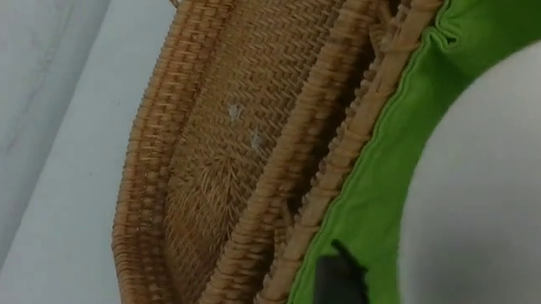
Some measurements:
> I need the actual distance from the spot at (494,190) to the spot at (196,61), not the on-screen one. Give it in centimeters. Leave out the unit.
30.0
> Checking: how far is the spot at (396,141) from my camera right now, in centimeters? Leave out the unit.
22.8
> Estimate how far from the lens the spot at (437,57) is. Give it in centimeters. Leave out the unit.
21.3
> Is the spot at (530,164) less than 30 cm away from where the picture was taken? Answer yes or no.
Yes
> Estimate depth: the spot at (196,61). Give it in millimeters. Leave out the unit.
410
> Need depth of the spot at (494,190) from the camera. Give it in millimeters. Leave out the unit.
125
